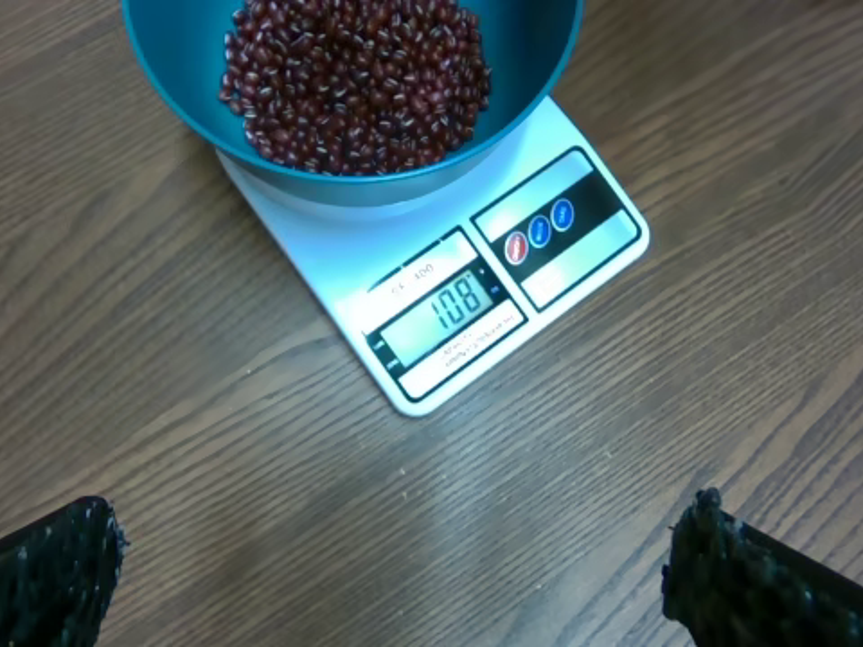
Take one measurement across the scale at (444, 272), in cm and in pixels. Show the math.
Actual span ~ 14.9 cm
Edge pixels: (316, 292), (562, 114)
Span in pixels = sqrt((562 - 316)**2 + (292 - 114)**2) = 304 px
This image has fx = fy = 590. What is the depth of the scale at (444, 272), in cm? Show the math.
Depth = focal length * actual span / span in pixels = 590 * 14.9 / 304 = 28.9 cm
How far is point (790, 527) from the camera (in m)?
0.273
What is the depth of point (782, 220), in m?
0.304
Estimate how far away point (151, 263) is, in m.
0.291
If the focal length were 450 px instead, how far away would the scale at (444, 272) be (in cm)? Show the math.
Depth = focal length * actual span / span in pixels = 450 * 14.9 / 304 = 22.1 cm
